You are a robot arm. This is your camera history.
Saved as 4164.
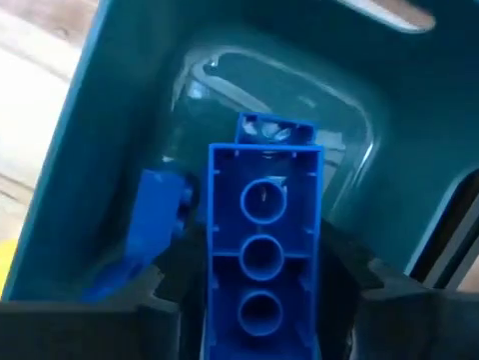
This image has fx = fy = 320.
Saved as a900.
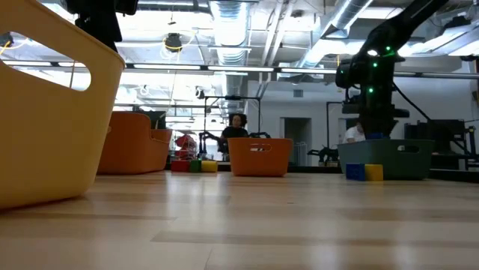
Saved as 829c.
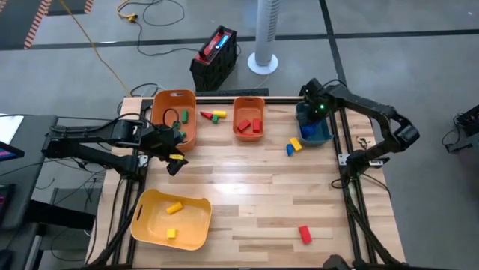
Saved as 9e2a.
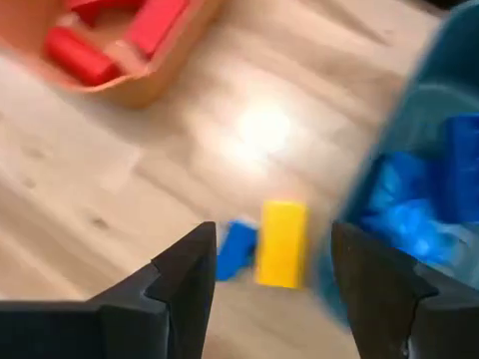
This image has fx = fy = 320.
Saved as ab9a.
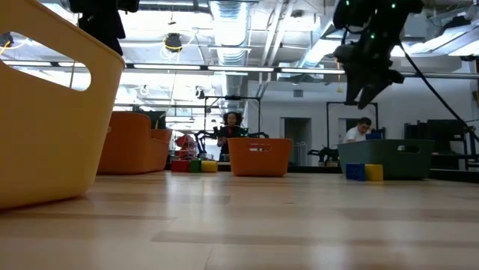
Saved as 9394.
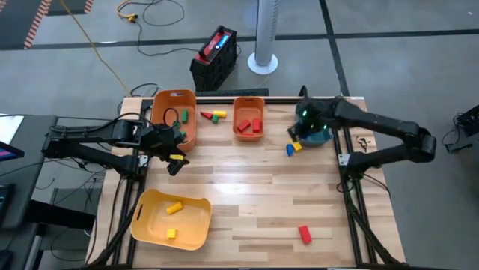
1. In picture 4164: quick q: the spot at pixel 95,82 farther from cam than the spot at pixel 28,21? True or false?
False.
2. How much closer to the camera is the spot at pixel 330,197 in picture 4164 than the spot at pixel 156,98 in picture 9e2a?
9.7 cm.
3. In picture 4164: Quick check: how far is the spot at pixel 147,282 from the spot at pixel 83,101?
5.6 cm.
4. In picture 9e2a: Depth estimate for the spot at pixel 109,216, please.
27.6 cm.
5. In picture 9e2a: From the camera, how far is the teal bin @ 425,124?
25.1 cm.
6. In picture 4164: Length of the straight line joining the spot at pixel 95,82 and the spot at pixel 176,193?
6.2 cm.
